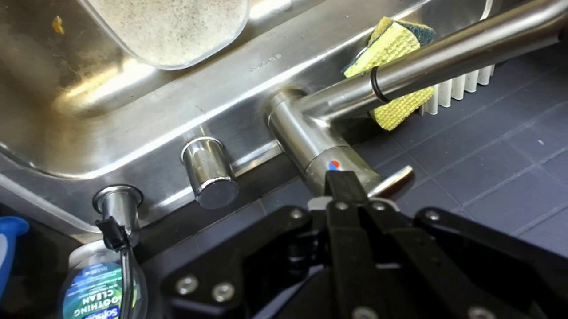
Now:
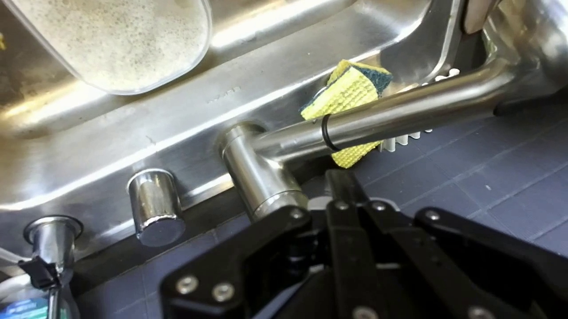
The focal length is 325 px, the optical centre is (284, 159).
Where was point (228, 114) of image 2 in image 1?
[271, 81]
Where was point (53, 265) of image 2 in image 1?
[123, 227]
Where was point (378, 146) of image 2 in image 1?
[420, 108]
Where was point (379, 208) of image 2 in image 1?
on the gripper
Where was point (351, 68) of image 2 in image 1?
[394, 23]
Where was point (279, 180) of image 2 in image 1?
[328, 137]
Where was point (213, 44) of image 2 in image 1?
[251, 16]
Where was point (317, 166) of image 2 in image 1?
[358, 134]
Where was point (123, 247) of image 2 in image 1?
[180, 215]
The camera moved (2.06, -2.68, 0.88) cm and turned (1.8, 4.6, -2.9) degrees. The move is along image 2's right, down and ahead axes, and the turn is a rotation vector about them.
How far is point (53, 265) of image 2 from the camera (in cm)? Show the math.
Same point in image 1: (123, 227)
Lens distortion: small
Without the rotation = (123, 227) rotated by (-1.8, -4.6, 2.9) degrees = (84, 232)
Parallax in y = 232 − 265 = -33 px
Pixels from centre = 232 − 159 = 73 px
Depth = (focal length × move down − pixels from centre × move ahead) ÷ parallax = (325 × (-2.68) − 73 × 0.88) ÷ (-33) = (-871 − 64.24) ÷ (-33) = -935.24 ÷ (-33) = 28.3 cm
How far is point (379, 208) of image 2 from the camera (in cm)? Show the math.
Same point in image 1: it moves with the camera, so can't triangulate
Depth by eye ≈ 12.6 cm
